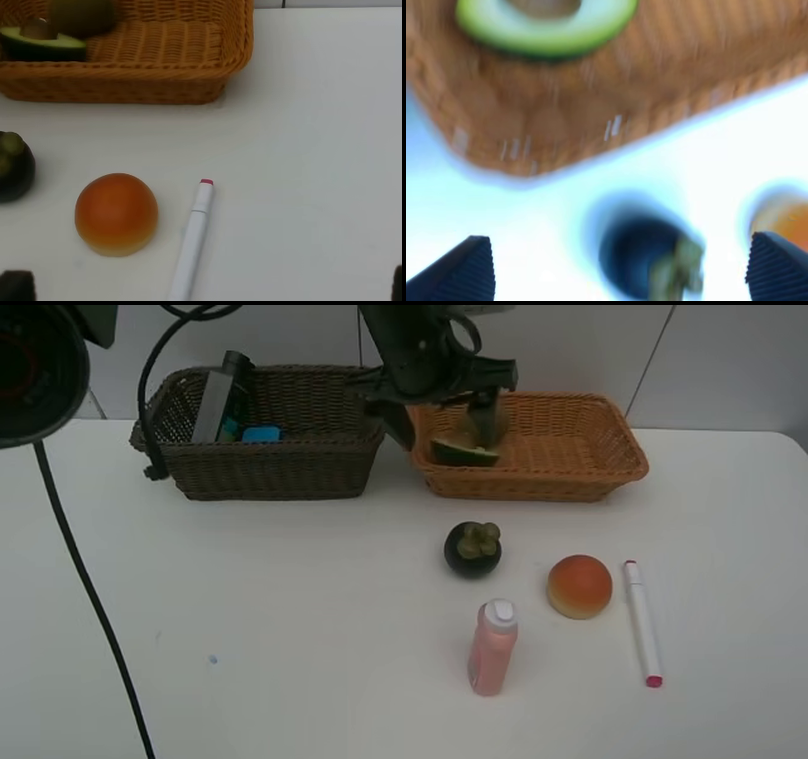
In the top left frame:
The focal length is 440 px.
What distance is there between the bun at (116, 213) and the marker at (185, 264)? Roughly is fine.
It's about 8 centimeters.

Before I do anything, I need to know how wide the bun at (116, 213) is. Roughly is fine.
8 centimeters, roughly.

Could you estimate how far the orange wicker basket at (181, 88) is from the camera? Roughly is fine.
Looks like 51 centimeters.

